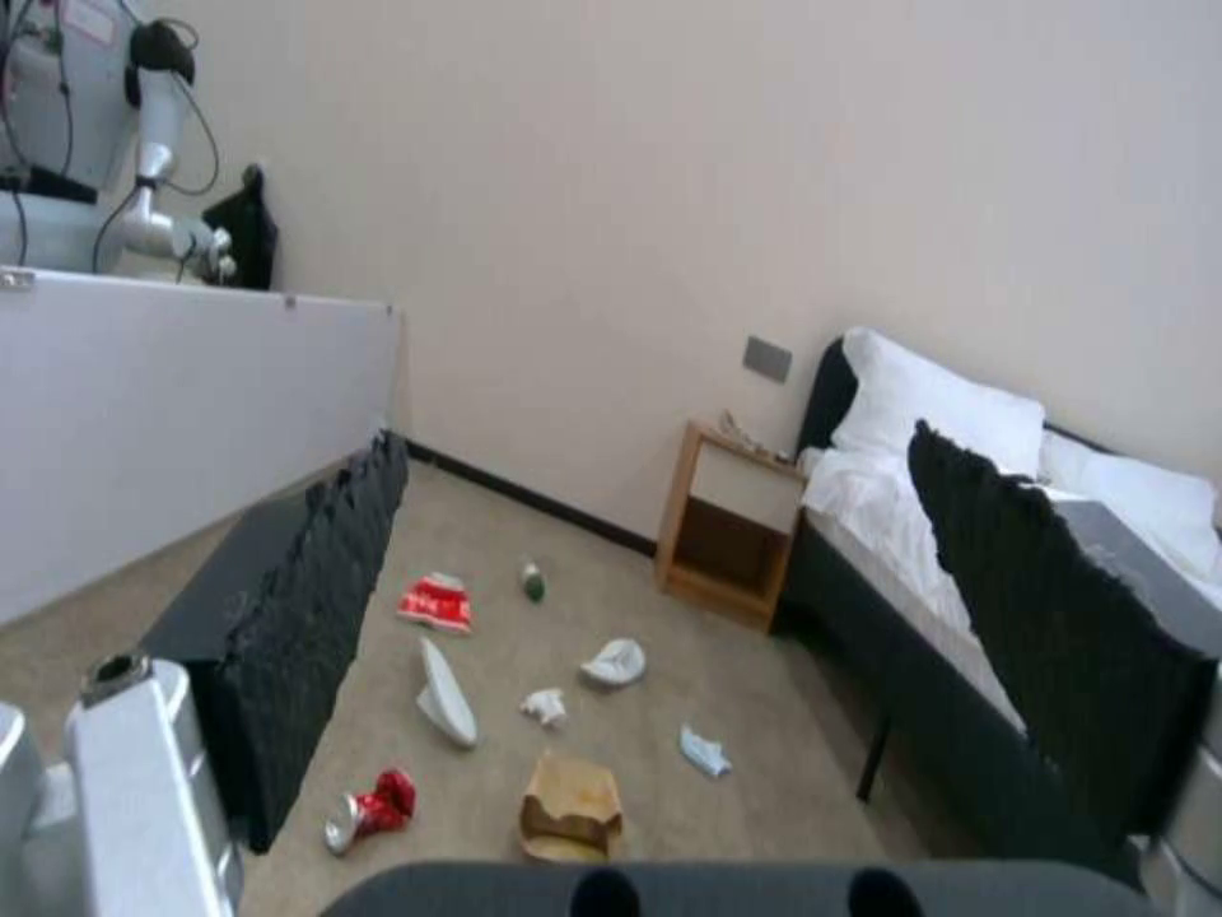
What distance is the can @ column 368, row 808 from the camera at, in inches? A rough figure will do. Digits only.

33

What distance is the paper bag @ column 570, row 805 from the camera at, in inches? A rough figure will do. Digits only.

37

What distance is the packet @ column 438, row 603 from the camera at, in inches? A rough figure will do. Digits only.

55

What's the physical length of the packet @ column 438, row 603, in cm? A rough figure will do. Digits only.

15

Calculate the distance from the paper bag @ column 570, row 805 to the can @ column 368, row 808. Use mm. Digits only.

292

